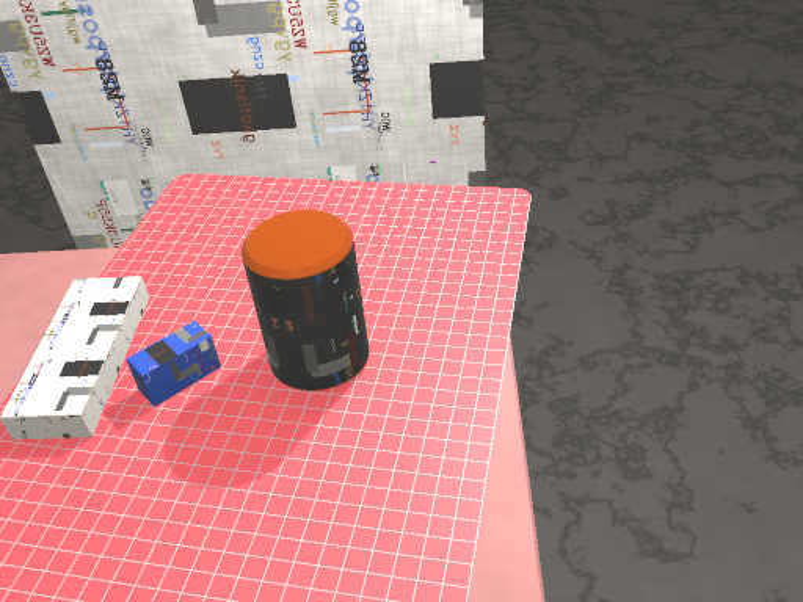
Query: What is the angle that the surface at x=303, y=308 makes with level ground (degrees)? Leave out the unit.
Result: 90
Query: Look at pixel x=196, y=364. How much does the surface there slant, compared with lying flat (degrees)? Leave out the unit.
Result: 90
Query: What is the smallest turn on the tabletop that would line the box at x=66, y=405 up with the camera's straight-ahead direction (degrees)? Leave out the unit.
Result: 6
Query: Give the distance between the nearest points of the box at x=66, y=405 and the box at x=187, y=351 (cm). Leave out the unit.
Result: 2.0
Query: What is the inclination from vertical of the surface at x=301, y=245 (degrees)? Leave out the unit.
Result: 90
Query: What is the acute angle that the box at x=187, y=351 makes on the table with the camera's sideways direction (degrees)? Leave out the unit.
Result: 42
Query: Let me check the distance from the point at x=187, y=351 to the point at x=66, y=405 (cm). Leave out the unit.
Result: 8.7
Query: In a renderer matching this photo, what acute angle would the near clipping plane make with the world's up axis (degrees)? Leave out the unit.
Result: 40
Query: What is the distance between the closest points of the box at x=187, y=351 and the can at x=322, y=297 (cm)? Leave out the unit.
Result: 3.7
